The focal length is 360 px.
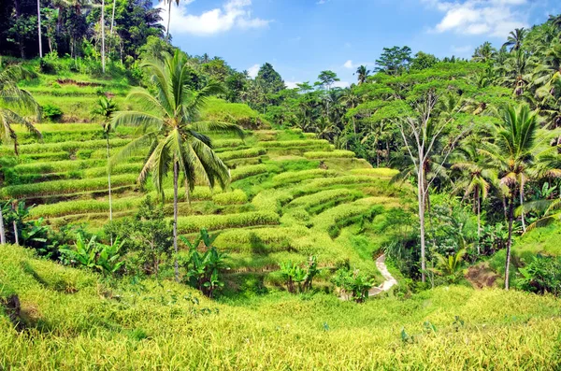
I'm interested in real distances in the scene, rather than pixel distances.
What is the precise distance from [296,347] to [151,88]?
32761 millimetres

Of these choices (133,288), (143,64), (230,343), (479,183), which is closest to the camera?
(230,343)

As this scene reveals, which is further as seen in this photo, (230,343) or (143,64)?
(143,64)

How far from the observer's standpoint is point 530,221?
23.4 meters

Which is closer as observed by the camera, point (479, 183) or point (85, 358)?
point (85, 358)

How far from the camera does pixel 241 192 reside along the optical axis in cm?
2002

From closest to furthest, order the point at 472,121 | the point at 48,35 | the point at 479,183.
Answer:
the point at 472,121
the point at 479,183
the point at 48,35

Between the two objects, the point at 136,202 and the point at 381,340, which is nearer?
the point at 381,340

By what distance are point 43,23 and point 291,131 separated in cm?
2501

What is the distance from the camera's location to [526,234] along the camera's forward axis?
69.4ft

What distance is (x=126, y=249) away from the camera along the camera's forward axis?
13297 millimetres

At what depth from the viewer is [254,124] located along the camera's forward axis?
3412 cm

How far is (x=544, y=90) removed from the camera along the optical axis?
26.0 meters

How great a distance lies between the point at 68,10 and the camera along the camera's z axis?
36781 mm

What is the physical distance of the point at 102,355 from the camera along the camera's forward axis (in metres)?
4.21

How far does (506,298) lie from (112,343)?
11.7 meters

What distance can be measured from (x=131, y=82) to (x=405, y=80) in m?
27.1

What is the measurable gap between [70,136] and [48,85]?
894 cm

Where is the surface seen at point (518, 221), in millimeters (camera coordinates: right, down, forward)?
(16411, 2515, 25000)

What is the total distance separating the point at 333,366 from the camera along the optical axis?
14.3ft

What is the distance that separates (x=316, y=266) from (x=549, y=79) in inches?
956

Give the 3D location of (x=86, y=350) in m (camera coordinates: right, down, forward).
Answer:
(-2.35, 2.00, 4.39)

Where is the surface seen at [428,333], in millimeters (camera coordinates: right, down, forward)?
(2739, 2730, 6699)
